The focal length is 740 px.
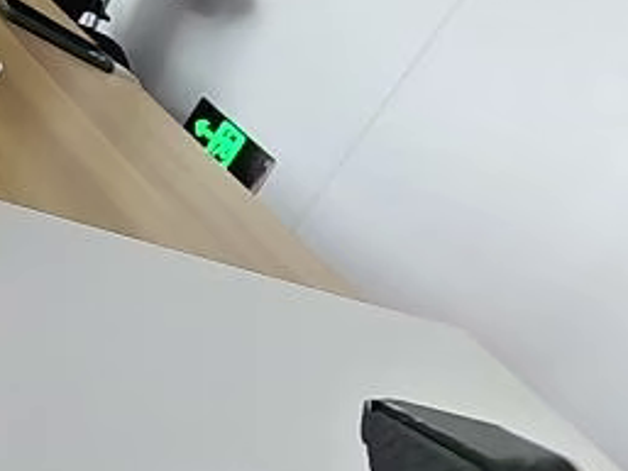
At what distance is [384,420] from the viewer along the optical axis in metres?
0.10

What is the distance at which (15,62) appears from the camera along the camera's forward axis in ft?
2.40

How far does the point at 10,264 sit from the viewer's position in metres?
0.37

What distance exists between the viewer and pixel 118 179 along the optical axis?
0.62 meters

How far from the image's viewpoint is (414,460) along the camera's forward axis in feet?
0.28

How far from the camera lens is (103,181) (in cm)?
58.7

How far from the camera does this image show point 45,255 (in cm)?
40.7

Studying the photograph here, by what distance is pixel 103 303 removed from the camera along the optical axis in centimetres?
39.9
